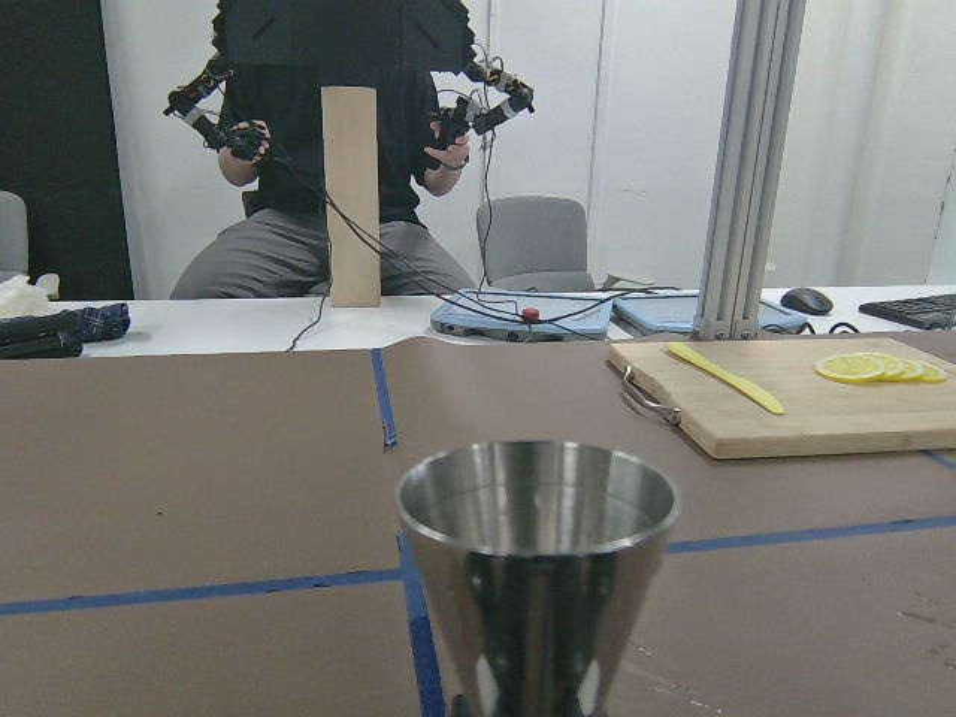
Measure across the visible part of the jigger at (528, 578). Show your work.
True size ≈ 5.8 cm
Edges: (423, 578), (650, 578)
Size in the image = 650 - 423 = 227 px
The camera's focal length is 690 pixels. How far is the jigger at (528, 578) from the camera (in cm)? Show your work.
Depth = focal length × true size / size in the image = 690 × 5.8 / 227 = 17.6 cm
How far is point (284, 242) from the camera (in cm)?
153.8
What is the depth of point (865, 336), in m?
0.792
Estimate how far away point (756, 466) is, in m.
0.500
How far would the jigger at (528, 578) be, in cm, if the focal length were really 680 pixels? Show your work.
Depth = focal length × true size / size in the image = 680 × 5.8 / 227 = 17.4 cm
